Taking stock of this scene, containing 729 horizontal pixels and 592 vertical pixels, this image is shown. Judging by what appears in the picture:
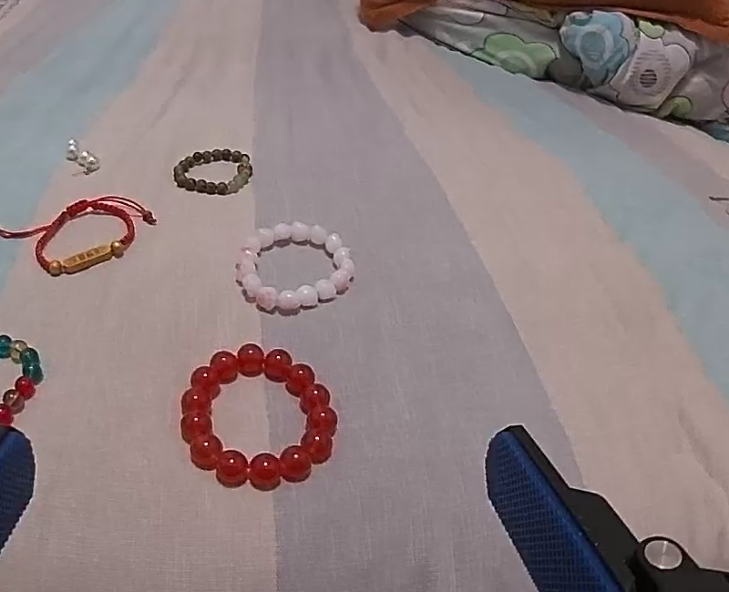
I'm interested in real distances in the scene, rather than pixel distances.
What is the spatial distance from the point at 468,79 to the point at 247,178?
19.16 inches

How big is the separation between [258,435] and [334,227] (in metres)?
0.172

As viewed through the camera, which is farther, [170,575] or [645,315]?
[645,315]

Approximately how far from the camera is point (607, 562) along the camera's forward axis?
0.072 meters

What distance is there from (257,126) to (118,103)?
0.491 ft

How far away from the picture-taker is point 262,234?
1.092 ft

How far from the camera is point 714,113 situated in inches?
30.43

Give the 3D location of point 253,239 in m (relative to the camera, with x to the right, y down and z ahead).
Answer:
(-0.065, -0.034, 0.328)

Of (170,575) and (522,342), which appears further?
(522,342)

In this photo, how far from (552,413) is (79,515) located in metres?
0.227

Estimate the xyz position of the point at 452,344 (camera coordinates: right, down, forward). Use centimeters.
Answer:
(4.8, 2.6, 30.3)

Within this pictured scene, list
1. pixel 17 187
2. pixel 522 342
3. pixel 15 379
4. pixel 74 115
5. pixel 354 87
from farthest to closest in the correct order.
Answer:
pixel 354 87
pixel 74 115
pixel 17 187
pixel 522 342
pixel 15 379

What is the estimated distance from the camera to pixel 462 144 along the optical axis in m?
0.527

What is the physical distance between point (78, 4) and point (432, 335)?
3.079 feet

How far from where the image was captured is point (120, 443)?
0.715ft

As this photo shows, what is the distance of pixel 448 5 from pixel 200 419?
33.62 inches

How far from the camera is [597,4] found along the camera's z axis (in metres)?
0.743

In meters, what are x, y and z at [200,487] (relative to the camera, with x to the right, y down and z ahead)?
(-0.064, 0.079, 0.212)

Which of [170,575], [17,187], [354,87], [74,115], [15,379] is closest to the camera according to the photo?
[170,575]

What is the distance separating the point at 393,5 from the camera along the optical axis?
0.881 meters

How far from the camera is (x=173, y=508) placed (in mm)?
202

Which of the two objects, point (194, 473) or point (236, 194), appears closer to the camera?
point (194, 473)

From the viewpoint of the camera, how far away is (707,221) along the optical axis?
483 millimetres
